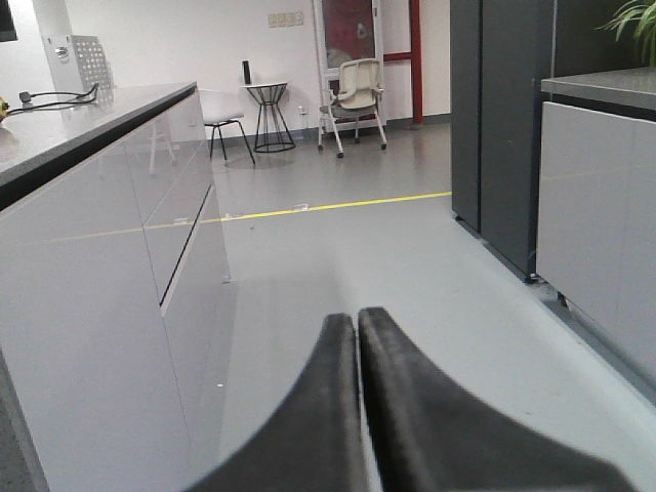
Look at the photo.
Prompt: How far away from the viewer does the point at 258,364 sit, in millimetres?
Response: 1693 millimetres

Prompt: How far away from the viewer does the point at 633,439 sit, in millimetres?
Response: 1259 millimetres

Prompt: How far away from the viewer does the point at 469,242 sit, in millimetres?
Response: 2523 millimetres

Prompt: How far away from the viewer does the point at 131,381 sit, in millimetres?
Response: 889 millimetres

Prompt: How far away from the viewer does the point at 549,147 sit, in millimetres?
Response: 1732 millimetres

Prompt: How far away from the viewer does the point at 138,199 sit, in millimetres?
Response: 997 millimetres

